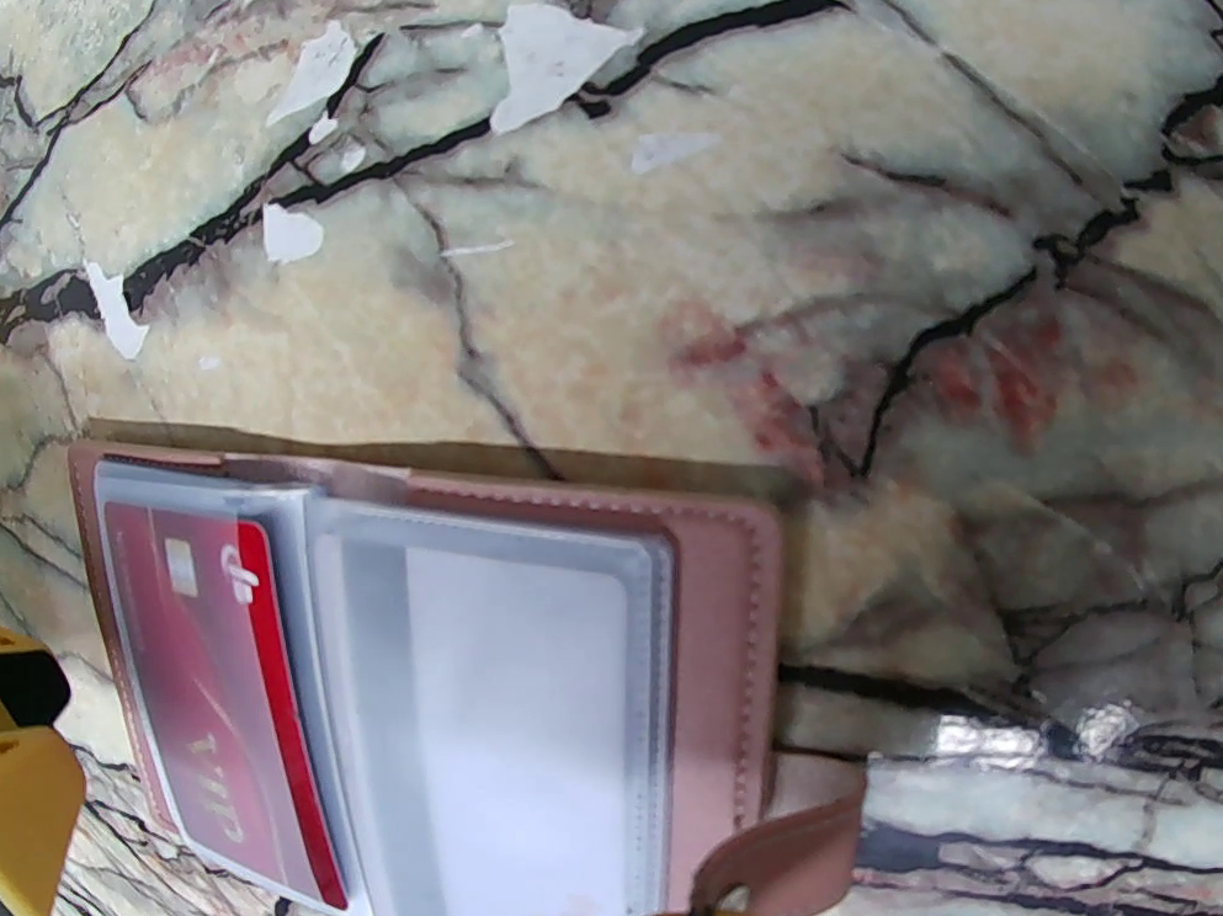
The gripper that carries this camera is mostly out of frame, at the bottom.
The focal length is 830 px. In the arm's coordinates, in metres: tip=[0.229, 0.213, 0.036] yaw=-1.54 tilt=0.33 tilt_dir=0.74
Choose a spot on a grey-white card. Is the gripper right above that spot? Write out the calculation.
Grey-white card: at (511, 724)
Spot straight below the gripper: (737, 846)
Error right in the picture ≈ -0.038 m
Error up in the picture ≈ 0.003 m
Picture right, in the arm's axes = (cos(yaw), sin(yaw)) = (cos(-1.54), sin(-1.54)) = (0.031, -1.000)
Picture up, in the arm's axes = (-sin(yaw), cos(yaw)) = (1.000, 0.031)
Move = error right * picture right + error up * picture up = -0.038 * (0.031, -1.000) + 0.003 * (1.000, 0.031) = (0.002, 0.038) m
Target = tip + move = (0.229, 0.213) + (0.002, 0.038) = (0.231, 0.251) m
Length of the move = sqrt(0.002^2 + 0.038^2) = 0.038 m
Lined up (within 0.02 m)? 0.038 >= 0.02, so no
